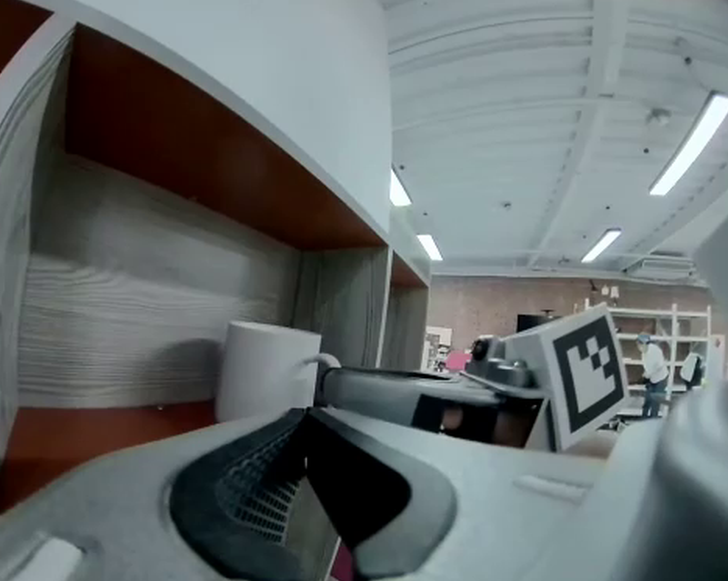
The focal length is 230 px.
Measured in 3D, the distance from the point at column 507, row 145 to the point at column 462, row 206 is 4.3 ft.
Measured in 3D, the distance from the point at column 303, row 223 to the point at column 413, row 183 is 9.9 ft.
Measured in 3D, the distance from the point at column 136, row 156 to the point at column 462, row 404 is 0.9 ft.
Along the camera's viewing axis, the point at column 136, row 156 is 0.3 ft out.
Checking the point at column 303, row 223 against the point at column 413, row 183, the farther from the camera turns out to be the point at column 413, row 183.
